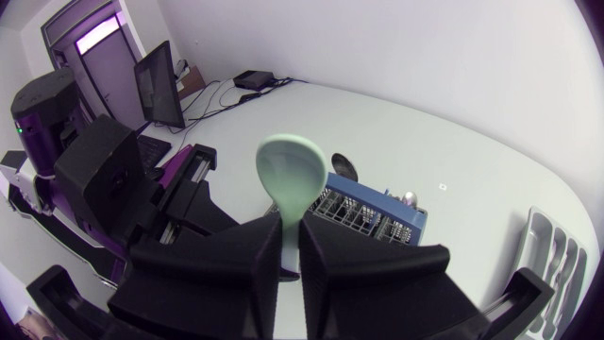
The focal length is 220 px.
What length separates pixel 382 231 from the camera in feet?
0.833

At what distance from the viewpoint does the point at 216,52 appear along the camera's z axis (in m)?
1.419

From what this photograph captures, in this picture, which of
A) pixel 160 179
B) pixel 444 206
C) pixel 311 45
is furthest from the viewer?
pixel 311 45

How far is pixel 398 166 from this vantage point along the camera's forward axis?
18.63 inches

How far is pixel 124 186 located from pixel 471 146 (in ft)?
2.225

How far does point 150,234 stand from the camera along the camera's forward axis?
100 mm

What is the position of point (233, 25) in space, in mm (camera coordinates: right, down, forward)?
(-348, -781, 1040)

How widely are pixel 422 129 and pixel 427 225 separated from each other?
12.11 inches

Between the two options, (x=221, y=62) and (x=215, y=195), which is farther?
(x=221, y=62)

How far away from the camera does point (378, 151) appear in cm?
52.5

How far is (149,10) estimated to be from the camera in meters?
1.645

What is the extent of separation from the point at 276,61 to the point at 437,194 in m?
0.943

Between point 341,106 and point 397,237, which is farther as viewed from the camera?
point 341,106

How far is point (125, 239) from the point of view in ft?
0.272

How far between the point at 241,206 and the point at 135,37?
61.99 inches

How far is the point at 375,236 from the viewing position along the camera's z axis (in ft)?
0.825

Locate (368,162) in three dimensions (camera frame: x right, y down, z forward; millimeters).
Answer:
(185, 9, 507)

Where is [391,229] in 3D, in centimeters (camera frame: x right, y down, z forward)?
(13.1, 9.3, 25.6)

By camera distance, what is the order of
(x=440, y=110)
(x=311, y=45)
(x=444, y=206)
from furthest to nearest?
1. (x=311, y=45)
2. (x=440, y=110)
3. (x=444, y=206)

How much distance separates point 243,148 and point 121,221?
1.987 ft

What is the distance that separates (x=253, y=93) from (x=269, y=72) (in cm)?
16.5

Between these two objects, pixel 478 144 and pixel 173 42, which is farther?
pixel 173 42

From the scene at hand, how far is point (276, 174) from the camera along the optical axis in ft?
0.290
